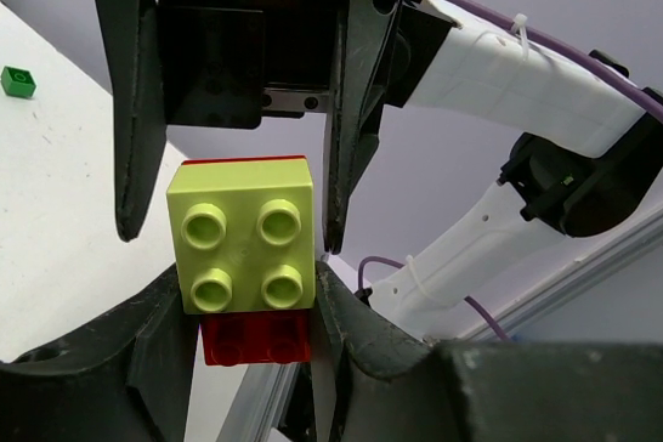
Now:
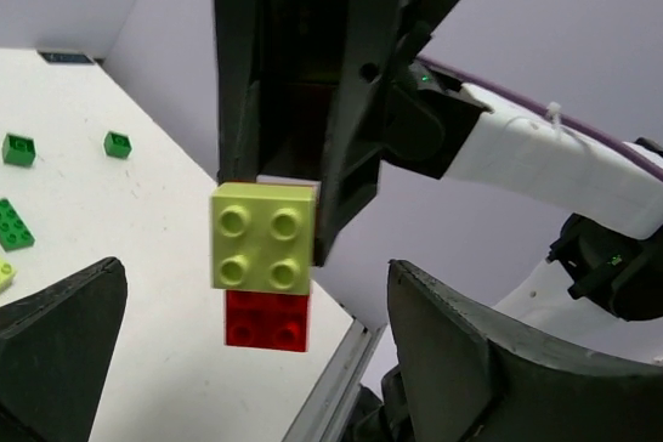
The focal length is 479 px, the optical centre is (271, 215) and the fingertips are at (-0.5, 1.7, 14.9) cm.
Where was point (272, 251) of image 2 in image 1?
[264, 259]
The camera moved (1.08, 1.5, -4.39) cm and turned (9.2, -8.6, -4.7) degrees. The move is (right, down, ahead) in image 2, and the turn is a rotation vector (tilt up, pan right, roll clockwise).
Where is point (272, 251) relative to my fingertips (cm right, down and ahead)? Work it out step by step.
In image 1: (264, 259)
Lens distortion: small
With the camera's turn undone = (264, 259) rotated by (-9.2, 8.6, 4.7) degrees = (330, 341)
Shift in y = 341 − 251 = 90 px
Pixels from centre = 341 − 215 = 126 px
Depth = (focal length × move down − pixels from centre × move ahead) / shift = (479 × 1.5 − 126 × (-4.39)) / 90 = (718.5 − (-553.14)) / 90 = 1271.64 / 90 = 14.1 cm
Right of the camera = (x − centre x) × depth / focal length = (272 − 271) × 14.1 / 479 = 0.0 cm
Down from the camera = (y − centre y) × depth / focal length = (251 − 215) × 14.1 / 479 = 1.1 cm
From the fingertips = (right, down, depth) − fingertips = (0.0, 1.1, 14.1) − (-0.5, 1.7, 14.9) = (0.5, -0.6, -0.8) cm
Between the fingers? maybe
